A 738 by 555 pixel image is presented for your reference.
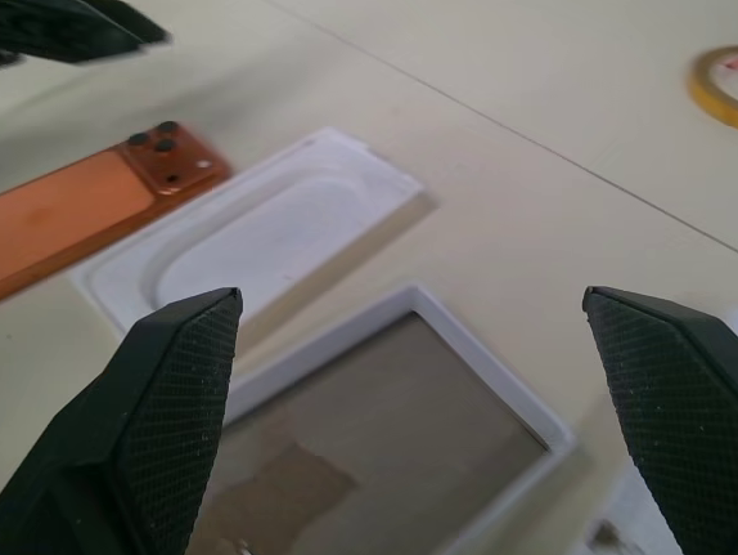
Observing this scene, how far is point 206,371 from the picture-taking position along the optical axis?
82 mm

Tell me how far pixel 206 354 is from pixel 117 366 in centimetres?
1.7

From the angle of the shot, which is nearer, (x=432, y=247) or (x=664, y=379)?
(x=664, y=379)

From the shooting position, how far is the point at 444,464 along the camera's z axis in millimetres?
186

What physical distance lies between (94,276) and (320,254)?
0.119 meters

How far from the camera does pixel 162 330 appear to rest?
74mm

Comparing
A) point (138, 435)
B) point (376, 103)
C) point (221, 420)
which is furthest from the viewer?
point (376, 103)

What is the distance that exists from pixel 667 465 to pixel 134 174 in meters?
0.303

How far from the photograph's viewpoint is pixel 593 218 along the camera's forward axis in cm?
26.7

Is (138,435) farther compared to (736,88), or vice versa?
(736,88)

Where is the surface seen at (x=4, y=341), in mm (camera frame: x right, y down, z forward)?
(-173, 31, 239)

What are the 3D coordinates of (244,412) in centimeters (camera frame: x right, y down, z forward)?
(-5.0, 5.4, 20.4)

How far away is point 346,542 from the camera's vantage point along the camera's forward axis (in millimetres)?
171

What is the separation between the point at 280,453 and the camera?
0.633 ft

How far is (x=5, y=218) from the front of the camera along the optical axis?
0.915 feet

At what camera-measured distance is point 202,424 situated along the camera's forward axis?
0.079 metres

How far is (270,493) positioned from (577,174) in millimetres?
235

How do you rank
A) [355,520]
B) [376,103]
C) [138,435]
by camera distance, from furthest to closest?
[376,103] > [355,520] > [138,435]

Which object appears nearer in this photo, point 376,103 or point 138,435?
point 138,435

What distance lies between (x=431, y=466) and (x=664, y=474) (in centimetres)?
11.7

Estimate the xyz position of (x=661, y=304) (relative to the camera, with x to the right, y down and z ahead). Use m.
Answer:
(0.049, 0.005, 0.084)

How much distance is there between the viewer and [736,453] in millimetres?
63
